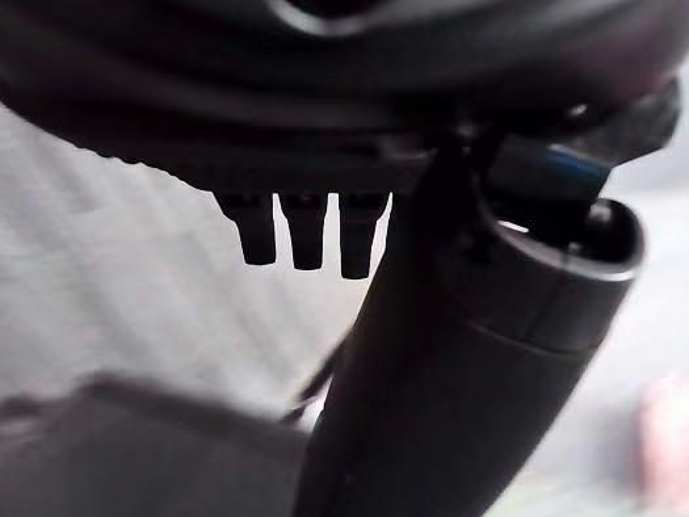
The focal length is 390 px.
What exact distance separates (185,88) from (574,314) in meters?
0.06

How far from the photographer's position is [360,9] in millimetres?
46

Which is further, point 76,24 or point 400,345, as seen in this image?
point 400,345

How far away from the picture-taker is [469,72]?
50mm

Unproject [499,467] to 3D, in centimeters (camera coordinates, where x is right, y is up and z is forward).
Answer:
(3.1, -4.1, 7.5)

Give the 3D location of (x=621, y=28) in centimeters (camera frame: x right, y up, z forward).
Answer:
(3.2, 2.6, 4.7)

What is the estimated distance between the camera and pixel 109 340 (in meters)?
0.62

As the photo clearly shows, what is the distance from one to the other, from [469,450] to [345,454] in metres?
0.03

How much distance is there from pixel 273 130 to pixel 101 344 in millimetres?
679

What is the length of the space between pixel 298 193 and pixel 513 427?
0.190 ft

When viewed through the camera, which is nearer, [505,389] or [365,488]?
[505,389]

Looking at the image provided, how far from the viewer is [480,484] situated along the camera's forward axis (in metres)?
0.08

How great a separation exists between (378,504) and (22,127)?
2.204ft

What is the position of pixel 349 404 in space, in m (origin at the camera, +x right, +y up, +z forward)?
(0.001, -0.033, 0.087)

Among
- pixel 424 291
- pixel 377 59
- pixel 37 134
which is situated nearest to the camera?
pixel 377 59

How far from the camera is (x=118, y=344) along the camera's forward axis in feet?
2.06

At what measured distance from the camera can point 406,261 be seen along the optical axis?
0.07 meters

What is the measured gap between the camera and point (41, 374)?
546 millimetres

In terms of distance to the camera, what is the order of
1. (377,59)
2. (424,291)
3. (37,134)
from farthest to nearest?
(37,134), (424,291), (377,59)

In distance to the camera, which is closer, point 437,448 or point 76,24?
point 76,24

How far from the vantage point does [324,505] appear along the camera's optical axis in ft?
0.33

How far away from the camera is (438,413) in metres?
0.07
